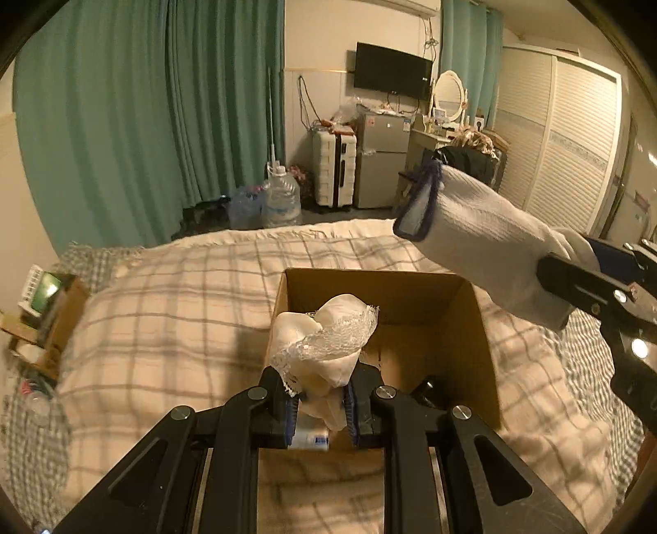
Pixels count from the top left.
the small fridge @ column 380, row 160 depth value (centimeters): 175.3
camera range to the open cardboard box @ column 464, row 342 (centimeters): 25.6
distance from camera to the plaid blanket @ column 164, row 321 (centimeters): 26.7
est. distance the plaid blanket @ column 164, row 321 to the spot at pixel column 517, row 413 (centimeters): 44.9
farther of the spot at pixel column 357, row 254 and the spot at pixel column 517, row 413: spot at pixel column 357, row 254
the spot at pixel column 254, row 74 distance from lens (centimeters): 146.6
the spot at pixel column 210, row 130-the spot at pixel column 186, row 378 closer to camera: spot at pixel column 186, row 378
